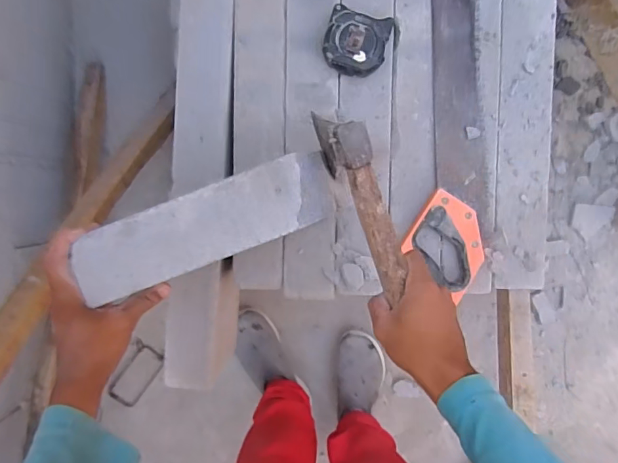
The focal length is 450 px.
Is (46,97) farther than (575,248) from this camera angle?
No

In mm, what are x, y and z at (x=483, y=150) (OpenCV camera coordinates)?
(241, -112, 622)

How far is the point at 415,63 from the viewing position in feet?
2.04

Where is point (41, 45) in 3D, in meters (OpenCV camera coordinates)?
(-0.512, -0.358, 0.873)

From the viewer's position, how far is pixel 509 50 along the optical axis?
0.62m

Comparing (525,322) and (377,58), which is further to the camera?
(525,322)

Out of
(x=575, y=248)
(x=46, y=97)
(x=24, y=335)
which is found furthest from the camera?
(x=575, y=248)

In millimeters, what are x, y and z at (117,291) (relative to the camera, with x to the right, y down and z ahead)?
(-193, 61, 461)

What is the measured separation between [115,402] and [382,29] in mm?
973

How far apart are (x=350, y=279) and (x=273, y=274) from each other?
0.11 metres

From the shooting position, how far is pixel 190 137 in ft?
2.10

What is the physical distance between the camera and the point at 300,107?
2.075 feet

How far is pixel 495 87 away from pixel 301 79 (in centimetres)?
26.7

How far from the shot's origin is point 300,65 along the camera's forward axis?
62.8 cm

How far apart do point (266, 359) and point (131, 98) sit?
667 mm

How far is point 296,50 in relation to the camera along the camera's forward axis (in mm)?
626

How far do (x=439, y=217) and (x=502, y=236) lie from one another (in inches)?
3.72

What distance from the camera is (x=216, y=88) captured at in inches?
25.06

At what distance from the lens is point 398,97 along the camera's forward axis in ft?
2.06

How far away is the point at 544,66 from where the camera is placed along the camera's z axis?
616mm

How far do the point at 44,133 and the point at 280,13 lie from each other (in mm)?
562

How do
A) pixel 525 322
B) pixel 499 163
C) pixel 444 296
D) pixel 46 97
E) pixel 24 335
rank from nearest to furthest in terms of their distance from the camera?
pixel 444 296 → pixel 24 335 → pixel 499 163 → pixel 525 322 → pixel 46 97
